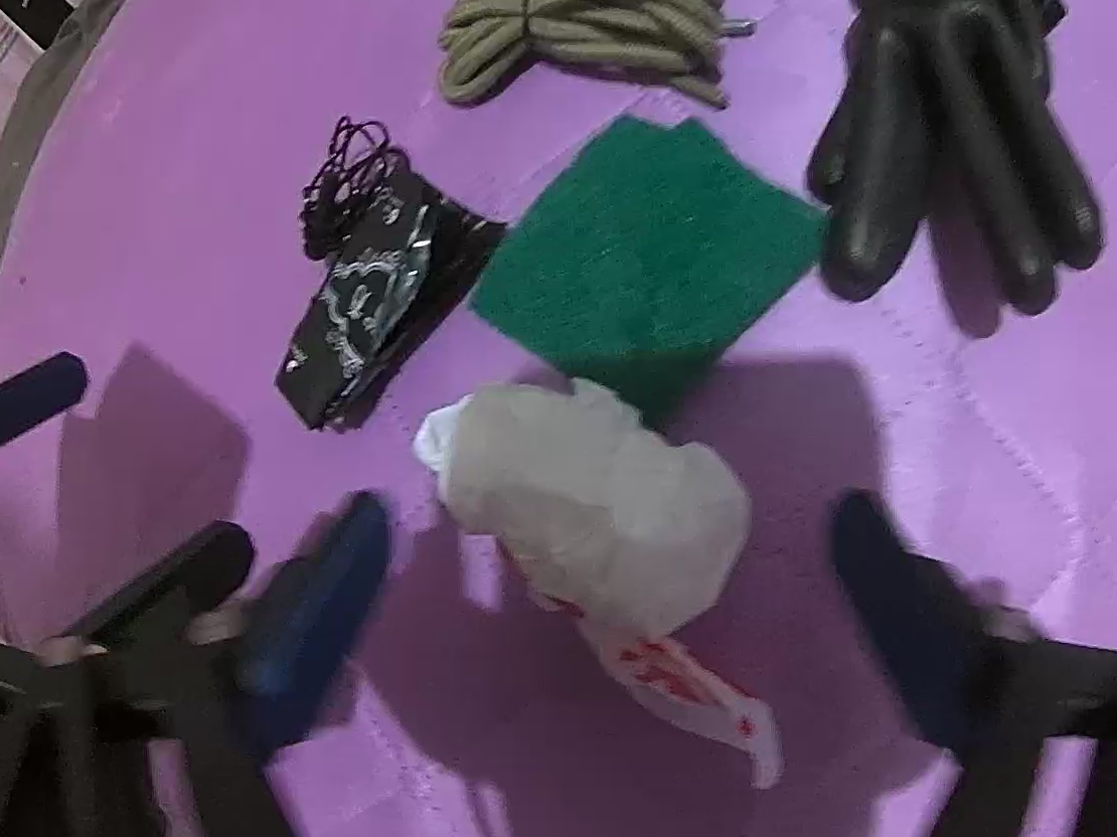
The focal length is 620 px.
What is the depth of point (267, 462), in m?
0.16
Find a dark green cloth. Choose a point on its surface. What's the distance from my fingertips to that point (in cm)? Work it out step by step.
Where the fingertips would meet: pixel (620, 498), depth ≈ 12.9 cm
Dark green cloth: pixel (656, 249), depth ≈ 15.0 cm
Ahead = object depth - fingertip depth = 15.0 - 12.9 = 2.1 cm
Right of the fingertips ≈ 0.9 cm
Down from the fingertips ≈ -5.5 cm
Total distance = sqrt(ahead^2 + right^2 + down^2) = sqrt(2.1^2 + 0.9^2 + (-5.5)^2) = 6.0 cm
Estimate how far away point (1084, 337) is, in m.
0.13
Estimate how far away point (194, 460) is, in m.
0.17
